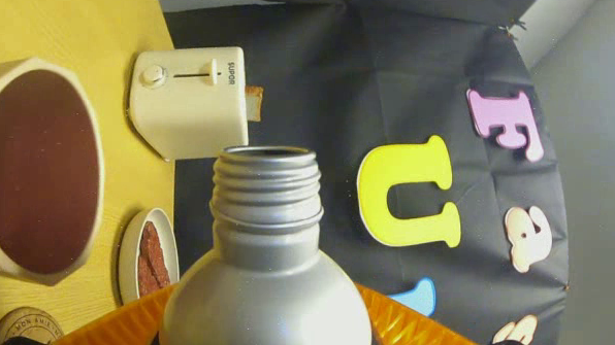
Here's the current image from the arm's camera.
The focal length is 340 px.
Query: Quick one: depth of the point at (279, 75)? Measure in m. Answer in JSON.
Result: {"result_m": 0.858}
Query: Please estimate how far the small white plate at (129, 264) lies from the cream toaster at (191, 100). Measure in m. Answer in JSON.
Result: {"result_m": 0.240}
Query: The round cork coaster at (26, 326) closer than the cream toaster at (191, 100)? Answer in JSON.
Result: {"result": true}
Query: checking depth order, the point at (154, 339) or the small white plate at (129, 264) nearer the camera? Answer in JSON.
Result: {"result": "point at (154, 339)"}
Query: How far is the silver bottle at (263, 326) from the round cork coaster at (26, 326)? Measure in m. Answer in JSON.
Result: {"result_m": 0.182}
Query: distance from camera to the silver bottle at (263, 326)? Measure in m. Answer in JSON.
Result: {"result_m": 0.078}
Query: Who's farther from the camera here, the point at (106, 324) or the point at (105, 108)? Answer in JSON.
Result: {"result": "point at (105, 108)"}
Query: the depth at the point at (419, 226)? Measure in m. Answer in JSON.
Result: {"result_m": 0.801}
